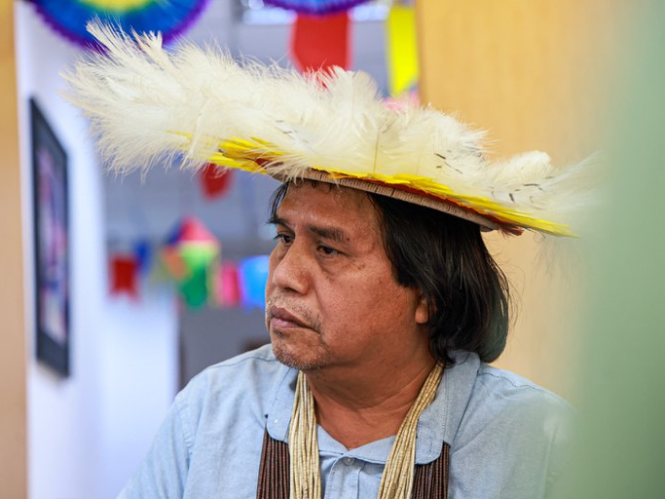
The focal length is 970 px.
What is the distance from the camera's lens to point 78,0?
3079 millimetres

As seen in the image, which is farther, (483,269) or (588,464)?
(483,269)

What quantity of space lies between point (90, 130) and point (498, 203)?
672 millimetres

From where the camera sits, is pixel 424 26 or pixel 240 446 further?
pixel 424 26

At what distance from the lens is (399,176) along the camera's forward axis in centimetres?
153

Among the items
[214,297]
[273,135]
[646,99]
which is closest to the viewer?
[646,99]

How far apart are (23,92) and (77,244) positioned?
4.31 feet

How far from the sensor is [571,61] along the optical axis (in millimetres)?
2487

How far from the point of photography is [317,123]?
1479 mm

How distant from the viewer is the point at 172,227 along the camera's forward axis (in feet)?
32.7

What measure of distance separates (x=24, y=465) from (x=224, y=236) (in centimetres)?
772

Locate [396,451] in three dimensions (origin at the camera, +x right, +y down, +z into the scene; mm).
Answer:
(108, 340, 1634)

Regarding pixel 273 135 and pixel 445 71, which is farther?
pixel 445 71

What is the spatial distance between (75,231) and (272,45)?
2133 mm

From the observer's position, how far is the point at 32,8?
3.33m

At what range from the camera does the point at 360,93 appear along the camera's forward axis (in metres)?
1.47

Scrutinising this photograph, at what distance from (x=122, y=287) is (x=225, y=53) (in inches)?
334

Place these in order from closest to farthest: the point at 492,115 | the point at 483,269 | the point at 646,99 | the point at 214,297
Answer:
1. the point at 646,99
2. the point at 483,269
3. the point at 492,115
4. the point at 214,297

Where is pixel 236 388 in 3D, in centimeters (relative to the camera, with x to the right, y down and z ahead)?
(-18, 26, 181)

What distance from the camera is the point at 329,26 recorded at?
3492 mm

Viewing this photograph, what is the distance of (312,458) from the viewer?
1.67 m

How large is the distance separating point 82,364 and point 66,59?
4.87 ft

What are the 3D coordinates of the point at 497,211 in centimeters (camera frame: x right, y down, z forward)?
(27, -6, 161)
